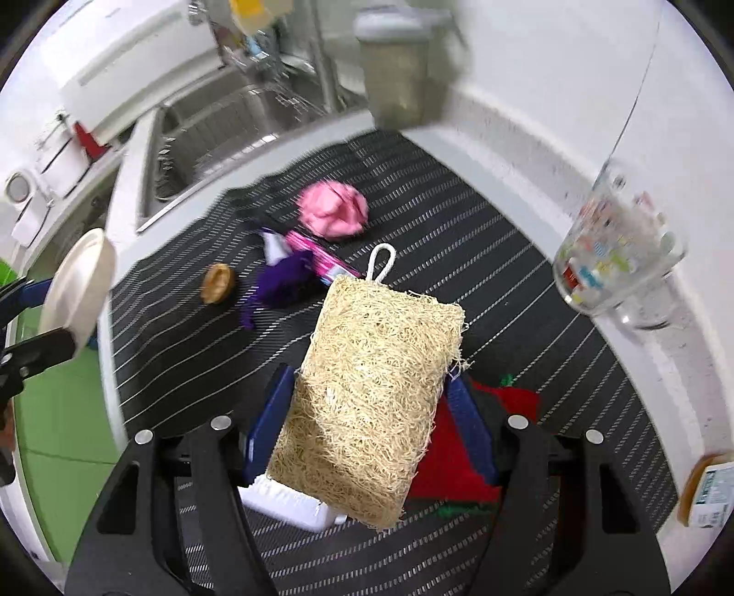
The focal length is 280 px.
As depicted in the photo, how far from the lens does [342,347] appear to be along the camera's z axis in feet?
0.381

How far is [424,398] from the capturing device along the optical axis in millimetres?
100

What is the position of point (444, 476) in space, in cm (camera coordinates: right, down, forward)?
(4.7, 11.0, 14.3)

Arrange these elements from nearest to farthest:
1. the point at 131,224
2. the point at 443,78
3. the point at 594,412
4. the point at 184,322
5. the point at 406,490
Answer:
the point at 406,490, the point at 594,412, the point at 184,322, the point at 443,78, the point at 131,224

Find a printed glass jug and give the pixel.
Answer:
(615,261)

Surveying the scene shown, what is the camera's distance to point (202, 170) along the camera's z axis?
53.1cm

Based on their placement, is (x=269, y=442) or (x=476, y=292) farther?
(x=476, y=292)

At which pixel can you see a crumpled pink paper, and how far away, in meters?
(332, 212), 0.216 meters

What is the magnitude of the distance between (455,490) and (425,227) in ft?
0.692

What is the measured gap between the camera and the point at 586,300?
174 millimetres

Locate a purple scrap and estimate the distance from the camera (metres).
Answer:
[282,284], 0.194 metres

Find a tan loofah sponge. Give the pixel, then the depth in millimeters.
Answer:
[376,385], 104 millimeters

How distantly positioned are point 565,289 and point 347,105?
389 mm

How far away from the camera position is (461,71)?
24.5cm

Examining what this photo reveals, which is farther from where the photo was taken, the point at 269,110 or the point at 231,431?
the point at 269,110

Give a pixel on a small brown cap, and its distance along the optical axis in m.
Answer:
(218, 288), 0.221 m

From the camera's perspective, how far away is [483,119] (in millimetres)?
262

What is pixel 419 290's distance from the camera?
220mm

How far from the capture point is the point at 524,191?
25.8 centimetres

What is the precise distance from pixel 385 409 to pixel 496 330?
0.137 metres

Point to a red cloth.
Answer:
(452, 463)

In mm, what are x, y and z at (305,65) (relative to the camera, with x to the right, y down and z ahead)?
(-149, -561, 500)

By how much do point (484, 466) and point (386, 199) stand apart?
0.246 meters
